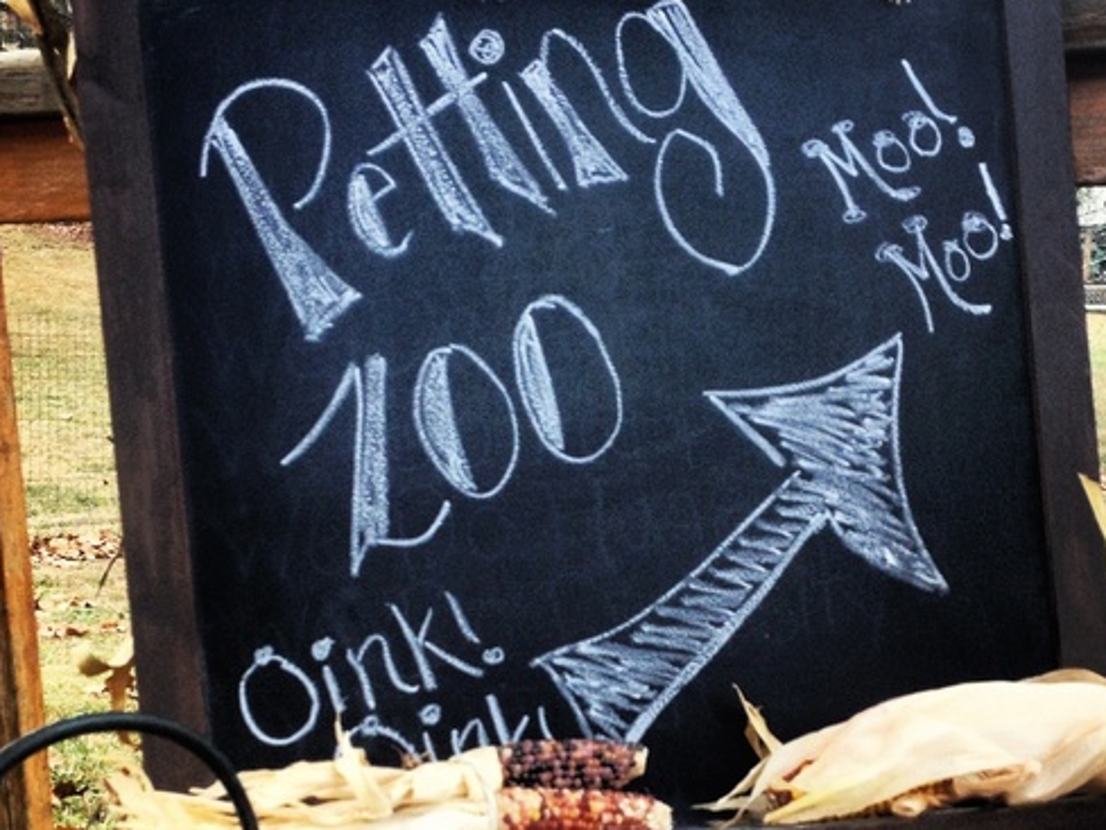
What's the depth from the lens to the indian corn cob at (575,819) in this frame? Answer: ~152.0 cm
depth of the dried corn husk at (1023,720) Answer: ~155.5 cm
